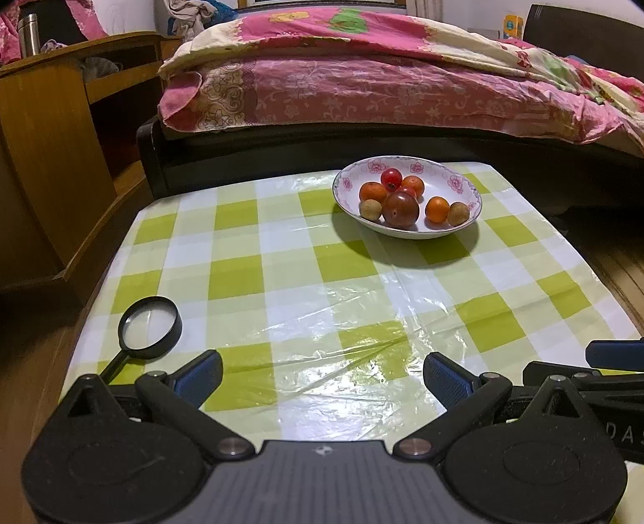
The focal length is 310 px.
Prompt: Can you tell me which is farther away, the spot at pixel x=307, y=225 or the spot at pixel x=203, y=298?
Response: The spot at pixel x=307, y=225.

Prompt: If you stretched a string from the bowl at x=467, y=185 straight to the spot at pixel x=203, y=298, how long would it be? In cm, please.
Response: 34.3 cm.

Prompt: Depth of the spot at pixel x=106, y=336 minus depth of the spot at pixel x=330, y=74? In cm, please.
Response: -15.0 cm.

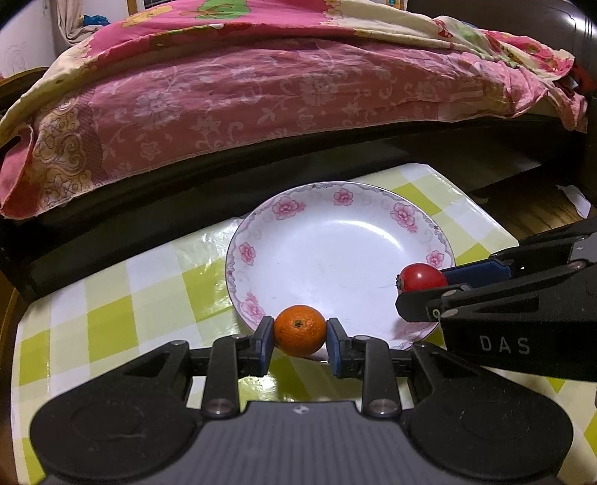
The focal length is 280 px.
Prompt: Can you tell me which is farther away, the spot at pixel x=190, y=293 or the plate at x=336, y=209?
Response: The plate at x=336, y=209.

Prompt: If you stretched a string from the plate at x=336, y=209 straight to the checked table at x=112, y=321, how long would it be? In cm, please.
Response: 24.4 cm.

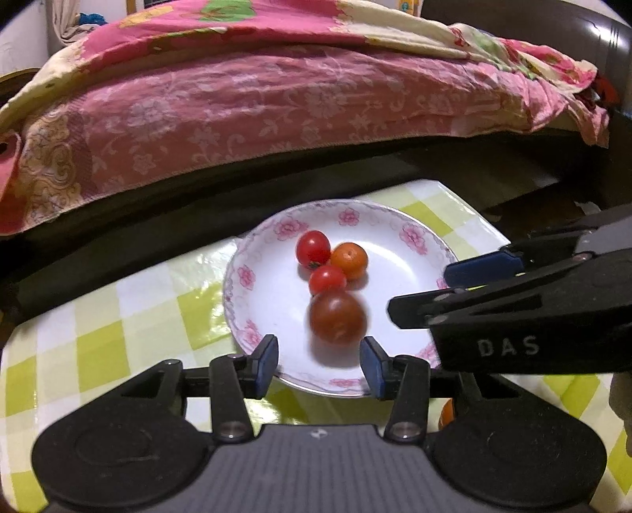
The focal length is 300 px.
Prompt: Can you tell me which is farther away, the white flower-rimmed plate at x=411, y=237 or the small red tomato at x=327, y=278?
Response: The white flower-rimmed plate.

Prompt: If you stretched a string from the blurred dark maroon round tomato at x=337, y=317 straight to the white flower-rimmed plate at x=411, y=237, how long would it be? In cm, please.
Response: 12.0 cm.

